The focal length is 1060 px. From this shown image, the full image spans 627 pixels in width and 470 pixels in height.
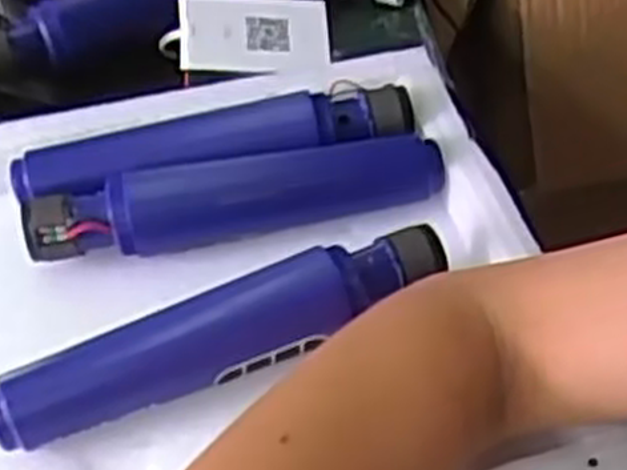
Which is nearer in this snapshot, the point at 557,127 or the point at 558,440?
the point at 558,440

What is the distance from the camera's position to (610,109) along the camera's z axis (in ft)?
2.484

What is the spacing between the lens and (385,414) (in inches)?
12.37

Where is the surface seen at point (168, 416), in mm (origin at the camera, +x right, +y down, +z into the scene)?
(-58, 73, 428)

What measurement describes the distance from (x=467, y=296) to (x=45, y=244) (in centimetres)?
21.3

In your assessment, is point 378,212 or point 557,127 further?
point 557,127

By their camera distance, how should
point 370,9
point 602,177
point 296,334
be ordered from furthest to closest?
point 602,177
point 370,9
point 296,334

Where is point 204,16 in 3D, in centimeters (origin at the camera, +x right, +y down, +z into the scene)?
(-5.8, -11.6, 58.4)

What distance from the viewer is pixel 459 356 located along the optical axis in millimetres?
338

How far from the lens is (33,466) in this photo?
41.6 centimetres

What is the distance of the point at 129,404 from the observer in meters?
0.421

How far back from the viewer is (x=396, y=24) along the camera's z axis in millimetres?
687

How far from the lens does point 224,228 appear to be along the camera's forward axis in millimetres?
493

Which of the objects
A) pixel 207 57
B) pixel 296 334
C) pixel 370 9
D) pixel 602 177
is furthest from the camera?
pixel 602 177

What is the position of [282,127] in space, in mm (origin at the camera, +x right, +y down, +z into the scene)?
(-14, -51, 515)

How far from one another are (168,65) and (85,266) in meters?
0.182

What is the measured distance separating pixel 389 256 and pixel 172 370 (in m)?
0.100

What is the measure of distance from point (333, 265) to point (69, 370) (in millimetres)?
111

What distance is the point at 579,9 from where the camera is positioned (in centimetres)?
72.5

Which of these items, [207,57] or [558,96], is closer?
[207,57]

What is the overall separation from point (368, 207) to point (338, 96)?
6.3cm

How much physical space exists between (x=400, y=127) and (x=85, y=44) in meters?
0.199

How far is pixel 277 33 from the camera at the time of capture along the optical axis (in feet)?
1.936
